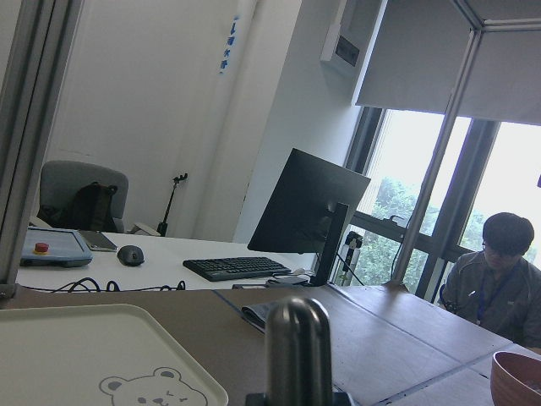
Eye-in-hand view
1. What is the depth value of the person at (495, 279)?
roughly 1913 mm
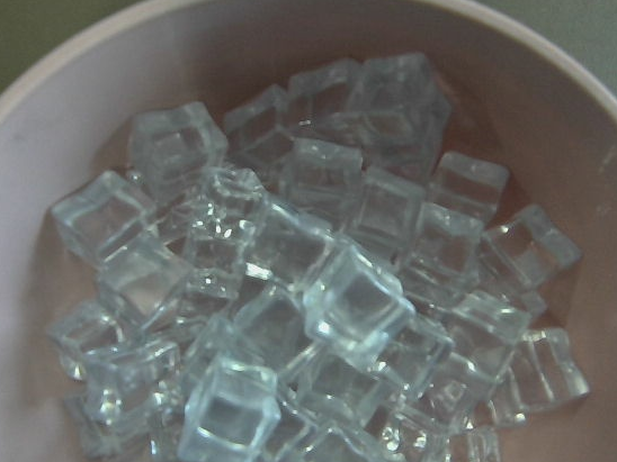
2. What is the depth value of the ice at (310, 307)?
roughly 145 mm
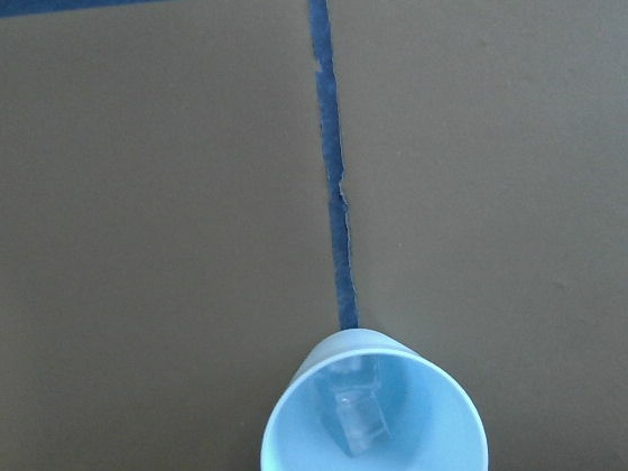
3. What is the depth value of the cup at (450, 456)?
roughly 198 mm
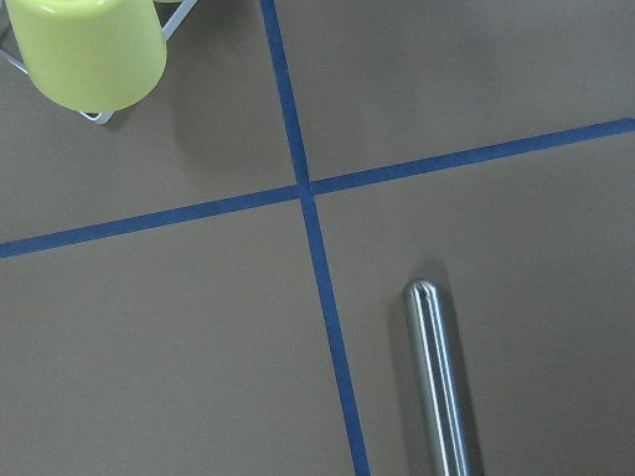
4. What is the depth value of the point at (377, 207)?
roughly 394 mm
